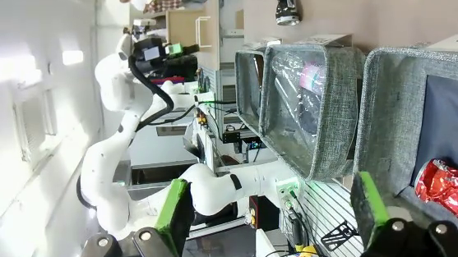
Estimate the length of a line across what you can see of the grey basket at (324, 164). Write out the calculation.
True size ≈ 22.2 cm
Opposite edges: (304, 178), (315, 45)
Size in pixels = √((315 − 304)² + (178 − 45)²) = 133 px
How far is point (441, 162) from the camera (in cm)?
31.3
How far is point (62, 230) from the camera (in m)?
2.506
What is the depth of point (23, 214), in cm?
174.7
